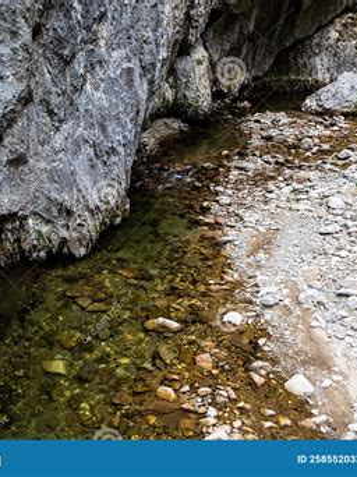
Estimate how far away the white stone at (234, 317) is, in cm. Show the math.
Endpoints: (223, 315), (244, 321)
Real size ≈ 30.7 cm
Apparent size = √((244 - 223)² + (321 - 315)²) = 22 px
Focal length ≈ 540 px
Depth = focal length × real size / apparent size = 540 × 30.7 / 22 = 753.5 cm
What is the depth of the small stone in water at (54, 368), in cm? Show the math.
Endpoints: (42, 366), (67, 366)
Real size ≈ 31.5 cm
Apparent size = 67 - 42 = 25 px
Depth = focal length × real size / apparent size = 540 × 31.5 / 25 = 680.4 cm
